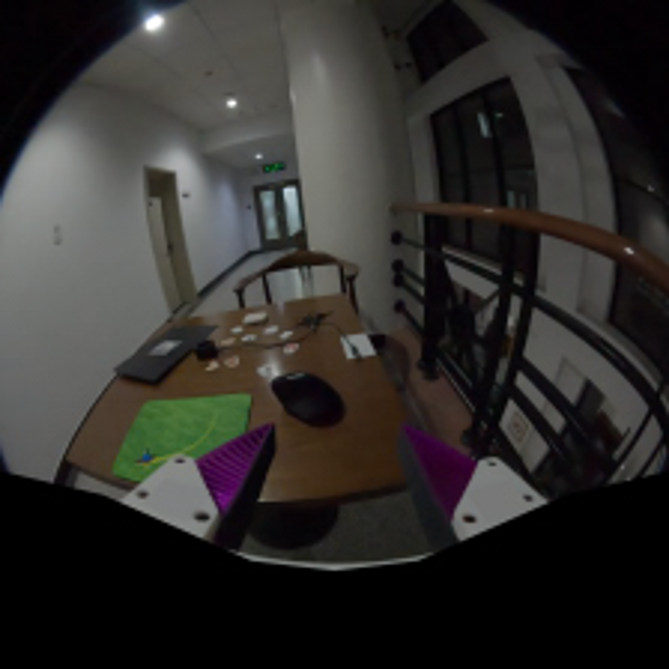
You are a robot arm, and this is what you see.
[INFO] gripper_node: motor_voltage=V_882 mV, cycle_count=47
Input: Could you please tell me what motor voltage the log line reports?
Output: The log line reports a motor voltage of V_882 mV.
Input: Tell me how far into the scene the wooden table @ column 335, row 449 sits, measured from the camera.
Output: 33.2 cm.
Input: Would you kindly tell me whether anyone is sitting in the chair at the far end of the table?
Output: No, the chair is empty.
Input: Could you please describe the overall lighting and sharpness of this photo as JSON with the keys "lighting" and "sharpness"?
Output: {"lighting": "dim", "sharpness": "slightly blurry"}
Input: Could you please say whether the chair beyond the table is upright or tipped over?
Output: Standing upright
